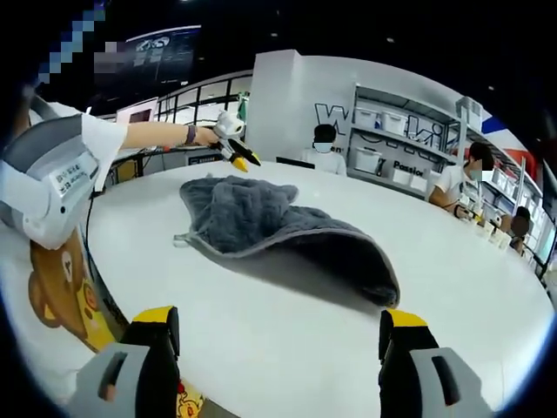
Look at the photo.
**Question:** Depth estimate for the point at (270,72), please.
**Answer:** Approx. 235.0 centimetres

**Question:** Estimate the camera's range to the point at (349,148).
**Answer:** Approx. 224.1 centimetres

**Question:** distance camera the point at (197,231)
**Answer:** Approx. 27.6 centimetres

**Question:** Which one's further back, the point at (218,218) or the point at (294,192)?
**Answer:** The point at (294,192)

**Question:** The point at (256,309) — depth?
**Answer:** Approx. 18.2 centimetres

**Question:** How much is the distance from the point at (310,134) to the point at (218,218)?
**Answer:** Approx. 266.2 centimetres

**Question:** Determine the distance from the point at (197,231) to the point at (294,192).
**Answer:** Approx. 21.6 centimetres

